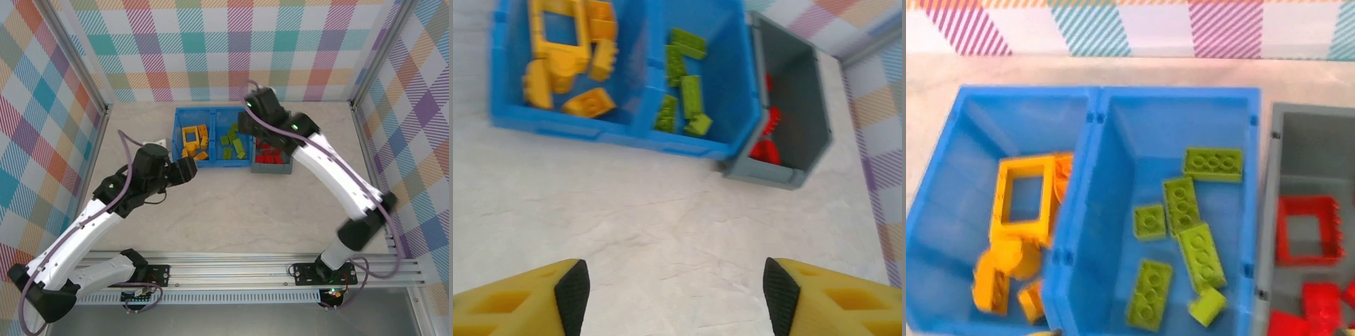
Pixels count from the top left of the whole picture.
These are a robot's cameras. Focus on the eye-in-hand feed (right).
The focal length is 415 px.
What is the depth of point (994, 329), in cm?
36.7
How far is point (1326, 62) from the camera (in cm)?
52.6
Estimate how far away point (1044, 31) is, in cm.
54.3
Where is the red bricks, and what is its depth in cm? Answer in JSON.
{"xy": [1323, 304], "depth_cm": 37.9}
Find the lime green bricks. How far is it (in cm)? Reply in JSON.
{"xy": [1197, 252], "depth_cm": 40.4}
